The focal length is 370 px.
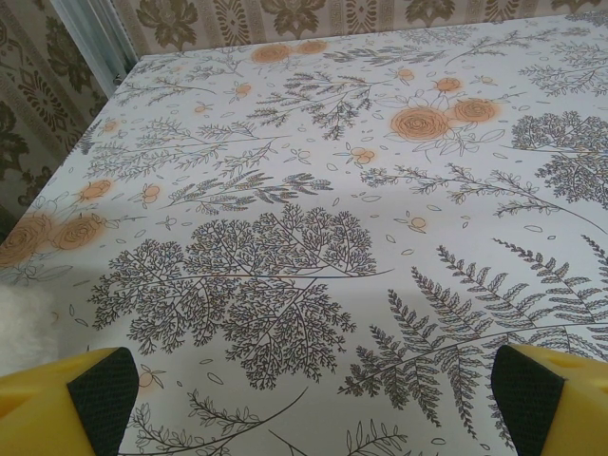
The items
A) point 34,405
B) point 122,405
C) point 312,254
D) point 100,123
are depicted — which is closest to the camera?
point 34,405

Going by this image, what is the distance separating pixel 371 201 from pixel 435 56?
0.183 m

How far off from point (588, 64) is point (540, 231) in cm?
18.4

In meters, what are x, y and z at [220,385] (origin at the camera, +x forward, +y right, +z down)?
(0.163, -0.038, 0.069)

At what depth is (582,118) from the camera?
24.5cm

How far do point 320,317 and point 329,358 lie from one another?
0.020m

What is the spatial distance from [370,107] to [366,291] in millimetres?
160

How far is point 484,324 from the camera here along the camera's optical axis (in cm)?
16.6

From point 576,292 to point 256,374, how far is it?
0.498ft

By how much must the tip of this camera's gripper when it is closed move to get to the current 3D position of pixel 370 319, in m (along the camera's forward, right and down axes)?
(0.080, 0.028, 0.009)

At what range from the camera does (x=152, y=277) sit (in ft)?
0.678

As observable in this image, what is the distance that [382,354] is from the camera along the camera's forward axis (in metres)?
0.163

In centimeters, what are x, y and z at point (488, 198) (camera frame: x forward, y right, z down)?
(21.2, 10.4, -1.8)

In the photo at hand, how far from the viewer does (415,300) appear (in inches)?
6.98

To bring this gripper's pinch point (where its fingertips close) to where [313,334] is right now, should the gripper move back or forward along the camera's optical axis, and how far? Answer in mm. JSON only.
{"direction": "forward", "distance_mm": 80}

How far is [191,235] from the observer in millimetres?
224

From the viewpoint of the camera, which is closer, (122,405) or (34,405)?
(34,405)

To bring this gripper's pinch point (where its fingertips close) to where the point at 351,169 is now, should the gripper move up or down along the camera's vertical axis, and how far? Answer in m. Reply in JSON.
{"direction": "up", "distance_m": 0.073}

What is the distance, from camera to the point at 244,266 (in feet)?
0.667

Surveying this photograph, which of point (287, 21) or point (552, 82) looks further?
point (287, 21)

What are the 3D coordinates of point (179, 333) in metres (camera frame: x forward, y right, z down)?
(0.182, -0.063, 0.052)

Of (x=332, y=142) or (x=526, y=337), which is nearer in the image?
(x=526, y=337)

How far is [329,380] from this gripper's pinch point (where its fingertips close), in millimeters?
73

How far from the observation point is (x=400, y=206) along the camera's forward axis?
0.709 ft

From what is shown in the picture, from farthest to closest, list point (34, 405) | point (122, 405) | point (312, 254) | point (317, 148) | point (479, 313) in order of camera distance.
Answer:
point (317, 148), point (312, 254), point (479, 313), point (122, 405), point (34, 405)

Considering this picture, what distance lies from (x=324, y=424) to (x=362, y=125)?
0.199 m

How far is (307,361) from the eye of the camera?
165 millimetres
